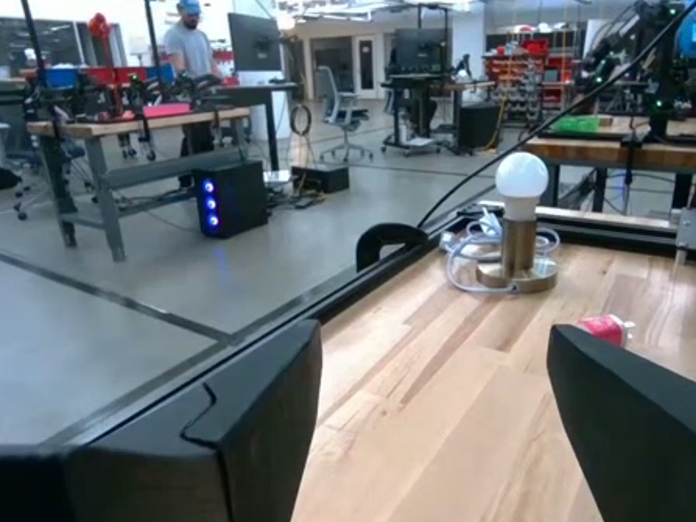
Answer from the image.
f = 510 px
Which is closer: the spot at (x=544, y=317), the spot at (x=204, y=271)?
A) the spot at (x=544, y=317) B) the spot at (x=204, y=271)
A)
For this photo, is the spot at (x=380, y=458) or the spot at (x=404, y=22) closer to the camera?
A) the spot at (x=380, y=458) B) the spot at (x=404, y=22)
A)
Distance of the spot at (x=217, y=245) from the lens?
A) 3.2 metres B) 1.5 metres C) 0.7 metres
A)
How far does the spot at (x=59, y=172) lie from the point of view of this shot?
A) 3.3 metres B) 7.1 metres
A)
